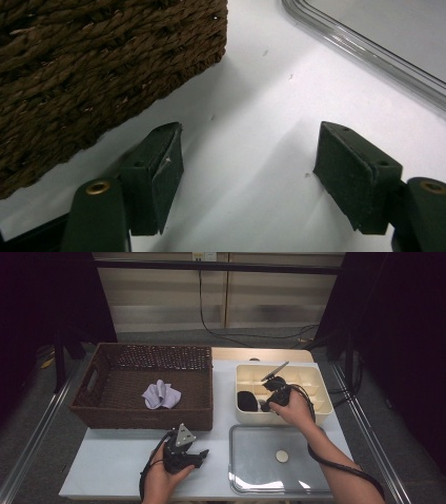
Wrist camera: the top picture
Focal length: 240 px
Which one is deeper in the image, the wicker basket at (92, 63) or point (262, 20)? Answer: point (262, 20)
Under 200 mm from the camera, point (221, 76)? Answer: yes
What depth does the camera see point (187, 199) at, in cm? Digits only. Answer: 9.9
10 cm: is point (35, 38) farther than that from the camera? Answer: no
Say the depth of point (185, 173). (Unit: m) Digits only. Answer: 0.104
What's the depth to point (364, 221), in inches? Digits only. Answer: 2.6
